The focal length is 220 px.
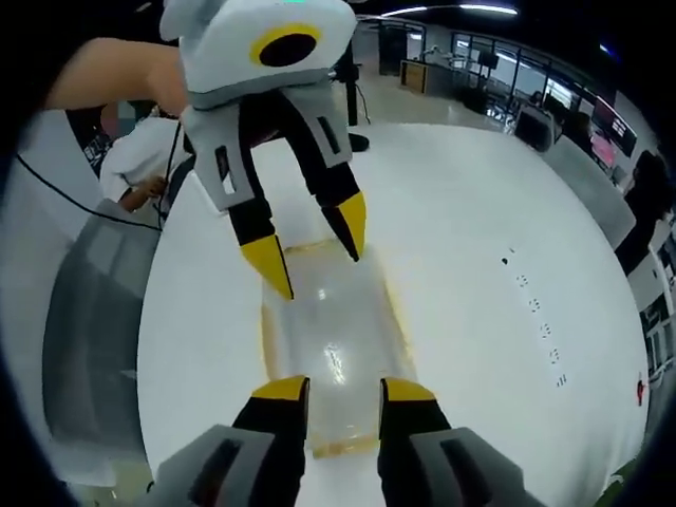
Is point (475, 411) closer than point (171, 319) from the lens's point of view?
Yes

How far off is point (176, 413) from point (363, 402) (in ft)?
0.783

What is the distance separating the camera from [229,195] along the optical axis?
0.342 ft

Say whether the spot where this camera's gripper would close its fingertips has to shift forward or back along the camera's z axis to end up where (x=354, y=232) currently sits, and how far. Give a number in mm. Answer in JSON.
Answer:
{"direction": "forward", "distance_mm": 25}

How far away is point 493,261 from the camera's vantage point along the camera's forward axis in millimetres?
271

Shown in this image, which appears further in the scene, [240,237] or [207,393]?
[207,393]

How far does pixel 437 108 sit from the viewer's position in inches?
99.84

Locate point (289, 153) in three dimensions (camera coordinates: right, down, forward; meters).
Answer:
(-0.116, -0.270, 0.455)

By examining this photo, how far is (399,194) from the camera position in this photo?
0.351m

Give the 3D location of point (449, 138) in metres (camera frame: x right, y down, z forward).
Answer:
(0.304, -0.364, 0.482)

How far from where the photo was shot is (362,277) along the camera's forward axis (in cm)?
27.3

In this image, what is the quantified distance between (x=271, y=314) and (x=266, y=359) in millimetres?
55

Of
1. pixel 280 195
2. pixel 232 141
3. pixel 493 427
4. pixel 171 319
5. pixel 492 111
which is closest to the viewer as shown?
pixel 232 141

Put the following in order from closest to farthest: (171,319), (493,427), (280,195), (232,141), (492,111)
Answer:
1. (232,141)
2. (493,427)
3. (171,319)
4. (280,195)
5. (492,111)

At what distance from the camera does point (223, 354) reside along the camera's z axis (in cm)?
22.7

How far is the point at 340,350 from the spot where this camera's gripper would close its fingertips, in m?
0.105

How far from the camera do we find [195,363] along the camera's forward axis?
220mm

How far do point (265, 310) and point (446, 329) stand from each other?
0.708ft

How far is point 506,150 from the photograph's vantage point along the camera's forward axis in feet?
1.567

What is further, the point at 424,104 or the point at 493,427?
the point at 424,104

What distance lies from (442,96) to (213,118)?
4.713 meters

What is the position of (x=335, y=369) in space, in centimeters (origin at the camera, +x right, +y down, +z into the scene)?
(-0.5, 10.4, 21.7)

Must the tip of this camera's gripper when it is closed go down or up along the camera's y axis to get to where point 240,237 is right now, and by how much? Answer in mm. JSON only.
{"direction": "up", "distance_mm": 74}

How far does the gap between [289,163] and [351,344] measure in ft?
1.271

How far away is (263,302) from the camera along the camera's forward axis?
0.262m

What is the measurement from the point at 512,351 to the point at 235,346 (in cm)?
34.3

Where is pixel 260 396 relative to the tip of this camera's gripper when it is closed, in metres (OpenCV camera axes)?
(-0.045, -0.002, -0.049)
